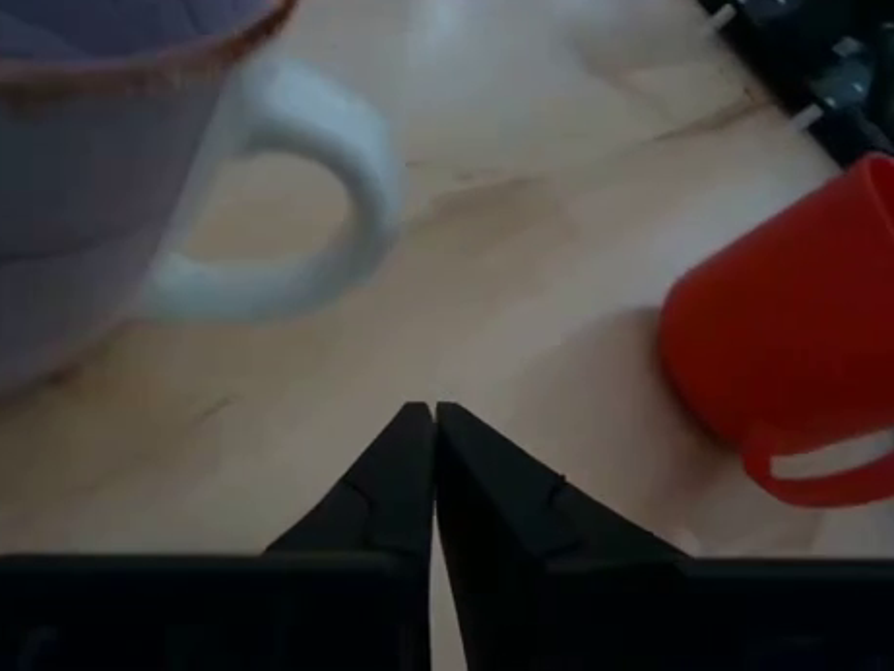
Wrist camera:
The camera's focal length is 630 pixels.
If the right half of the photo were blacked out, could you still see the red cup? no
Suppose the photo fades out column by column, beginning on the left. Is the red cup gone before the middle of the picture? no
